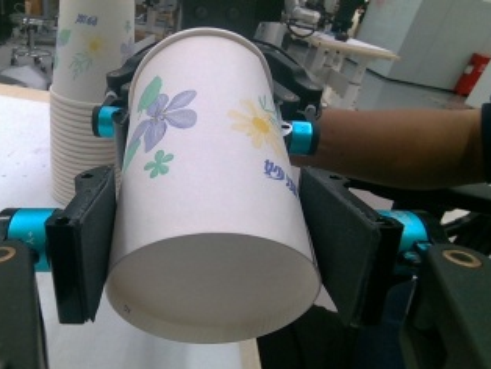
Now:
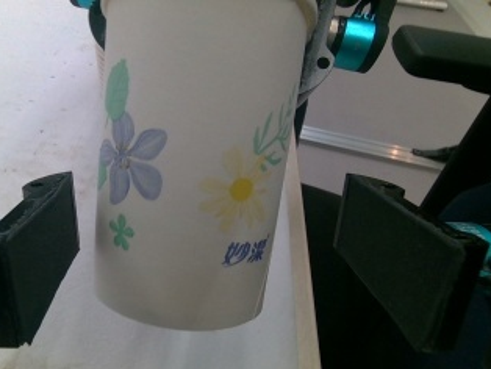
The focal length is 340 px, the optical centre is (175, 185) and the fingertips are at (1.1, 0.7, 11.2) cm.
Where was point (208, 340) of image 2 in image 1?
out of view
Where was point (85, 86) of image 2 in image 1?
[36, 186]
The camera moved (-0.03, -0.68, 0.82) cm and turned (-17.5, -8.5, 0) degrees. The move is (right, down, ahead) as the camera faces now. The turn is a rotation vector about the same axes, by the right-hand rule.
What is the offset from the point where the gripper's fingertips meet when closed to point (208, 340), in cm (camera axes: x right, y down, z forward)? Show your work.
Same point in image 1: out of view, so can't triangulate
Depth ≈ 17.6 cm
Right of the camera = (x - centre x) × depth / focal length = (208 - 175) × 17.6 / 340 = 1.7 cm
Down from the camera = (y - centre y) × depth / focal length = (340 - 185) × 17.6 / 340 = 8.0 cm
Offset = (right, down, depth) - fingertips = (1.7, 8.0, 17.6) - (1.1, 0.7, 11.2) = (0.6, 7.3, 6.4) cm
Between the fingers? no
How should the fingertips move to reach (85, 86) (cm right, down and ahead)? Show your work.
Same point in image 1: (36, 186)
Lens distortion: small
Without the rotation = (36, 186) rotated by (17.5, 8.5, 0) degrees = (87, 81)
Shift in y = 81 - 86 = -5 px, too small to triangulate
Depth ≈ 32.4 cm
Right of the camera = (x - centre x) × depth / focal length = (85 - 175) × 32.4 / 340 = -8.6 cm
Down from the camera = (y - centre y) × depth / focal length = (86 - 185) × 32.4 / 340 = -9.4 cm
Offset = (right, down, depth) - fingertips = (-8.6, -9.4, 32.4) - (1.1, 0.7, 11.2) = (-9.7, -10.1, 21.2) cm
Between the fingers? no
